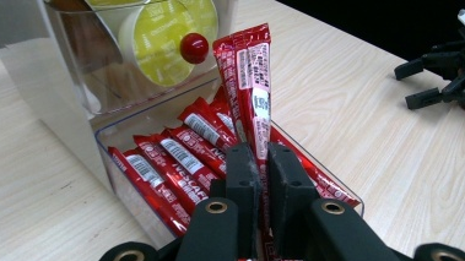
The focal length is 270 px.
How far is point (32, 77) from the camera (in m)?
0.189
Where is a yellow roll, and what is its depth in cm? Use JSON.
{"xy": [165, 37], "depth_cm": 16.3}
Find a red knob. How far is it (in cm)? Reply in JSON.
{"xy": [193, 47], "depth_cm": 15.2}
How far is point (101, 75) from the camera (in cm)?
14.6
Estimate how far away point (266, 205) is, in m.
0.093
